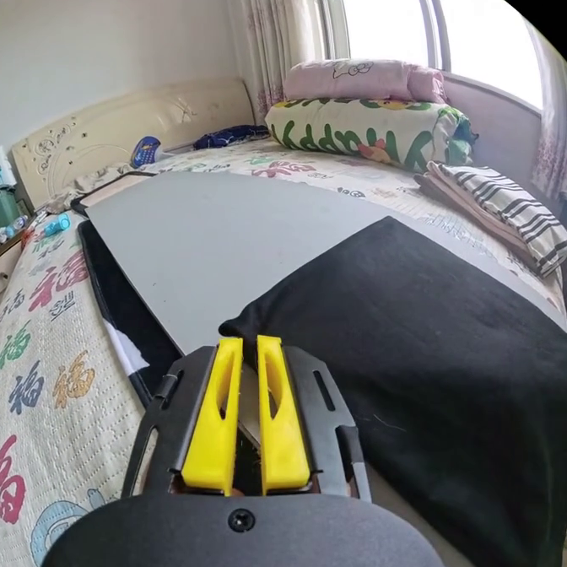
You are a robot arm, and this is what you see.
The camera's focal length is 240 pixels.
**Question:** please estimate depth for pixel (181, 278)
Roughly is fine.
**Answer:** 0.40 m

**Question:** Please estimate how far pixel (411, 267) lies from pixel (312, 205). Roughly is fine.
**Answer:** 0.35 m

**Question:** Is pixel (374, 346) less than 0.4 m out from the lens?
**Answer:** yes

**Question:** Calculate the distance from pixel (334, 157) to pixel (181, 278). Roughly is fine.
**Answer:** 1.33 m

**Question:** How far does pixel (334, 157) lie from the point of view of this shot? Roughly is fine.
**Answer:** 1.37 m

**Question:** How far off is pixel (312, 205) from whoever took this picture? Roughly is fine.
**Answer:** 0.63 m

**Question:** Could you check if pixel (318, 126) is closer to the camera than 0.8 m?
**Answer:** no

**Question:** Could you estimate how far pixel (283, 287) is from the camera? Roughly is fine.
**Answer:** 0.31 m

